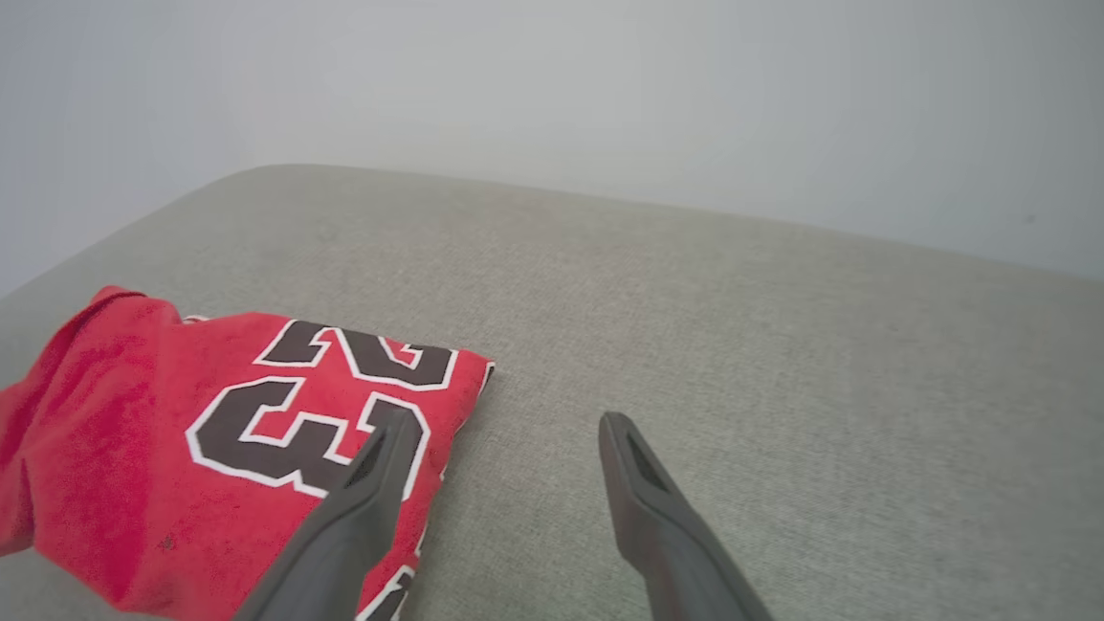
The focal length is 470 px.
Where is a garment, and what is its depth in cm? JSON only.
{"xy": [183, 428], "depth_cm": 17.1}
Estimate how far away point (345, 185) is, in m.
0.492
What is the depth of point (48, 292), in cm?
41.2
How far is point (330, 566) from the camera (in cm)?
7.0
